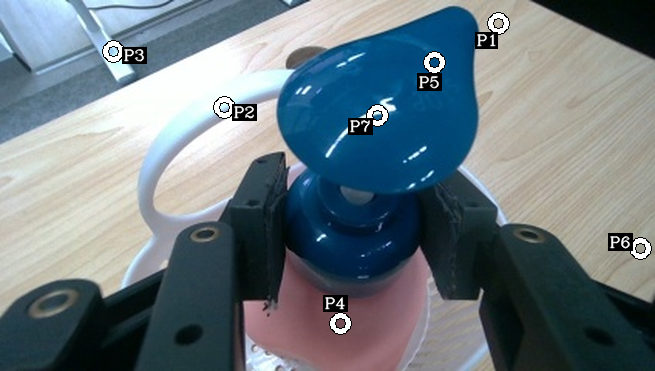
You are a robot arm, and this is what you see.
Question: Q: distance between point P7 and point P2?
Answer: 5.9 cm

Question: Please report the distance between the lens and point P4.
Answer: 8.9 cm

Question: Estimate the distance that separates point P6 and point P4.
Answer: 23.9 cm

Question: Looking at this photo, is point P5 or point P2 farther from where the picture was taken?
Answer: point P2

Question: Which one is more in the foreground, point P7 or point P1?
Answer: point P7

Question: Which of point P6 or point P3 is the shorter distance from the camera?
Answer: point P6

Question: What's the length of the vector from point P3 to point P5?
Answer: 156.8 cm

